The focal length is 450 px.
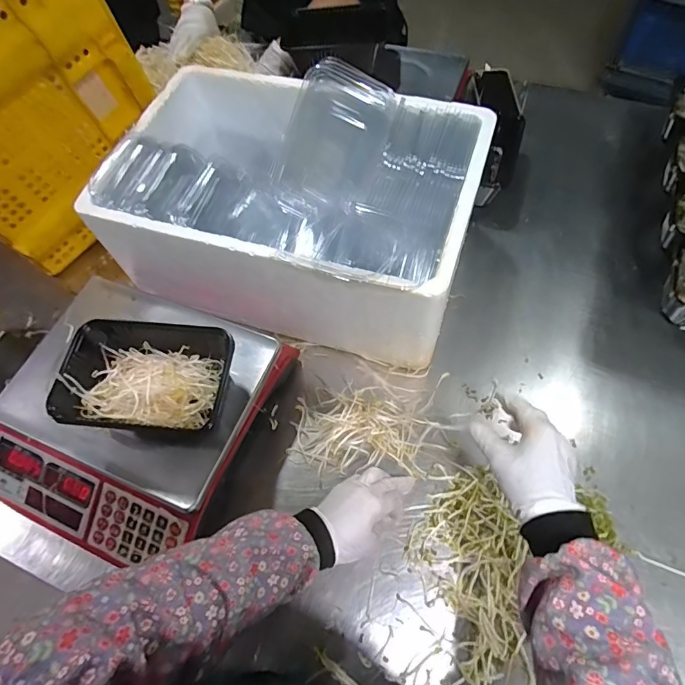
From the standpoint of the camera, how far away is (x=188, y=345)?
52.1cm

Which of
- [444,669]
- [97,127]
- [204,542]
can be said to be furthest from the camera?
[97,127]

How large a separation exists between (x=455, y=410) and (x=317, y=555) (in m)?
0.27

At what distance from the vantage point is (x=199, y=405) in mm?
495

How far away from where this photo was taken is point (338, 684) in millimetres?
478

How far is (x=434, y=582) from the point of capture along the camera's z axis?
20.39 inches

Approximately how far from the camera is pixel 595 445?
58.4cm

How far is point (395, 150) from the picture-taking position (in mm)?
554

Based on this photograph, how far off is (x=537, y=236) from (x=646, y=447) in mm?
357

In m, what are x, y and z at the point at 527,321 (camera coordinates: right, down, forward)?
(0.275, -0.031, 0.664)

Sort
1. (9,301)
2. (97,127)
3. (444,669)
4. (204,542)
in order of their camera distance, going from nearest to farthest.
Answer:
(204,542) < (444,669) < (97,127) < (9,301)

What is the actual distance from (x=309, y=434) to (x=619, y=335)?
472 millimetres

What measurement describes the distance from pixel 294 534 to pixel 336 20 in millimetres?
861

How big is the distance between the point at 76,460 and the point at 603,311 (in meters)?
0.74

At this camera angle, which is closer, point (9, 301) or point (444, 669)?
point (444, 669)

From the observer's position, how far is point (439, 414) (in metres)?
0.61

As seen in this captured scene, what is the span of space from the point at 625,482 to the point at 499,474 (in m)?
0.27

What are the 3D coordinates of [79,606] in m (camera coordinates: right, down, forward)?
(-0.183, 0.184, 0.311)

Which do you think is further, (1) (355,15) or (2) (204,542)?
(1) (355,15)

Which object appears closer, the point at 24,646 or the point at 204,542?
the point at 24,646

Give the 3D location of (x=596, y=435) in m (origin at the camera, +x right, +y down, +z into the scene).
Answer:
(0.335, 0.124, 0.590)

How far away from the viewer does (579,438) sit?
587mm

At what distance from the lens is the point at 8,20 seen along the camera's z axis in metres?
0.52
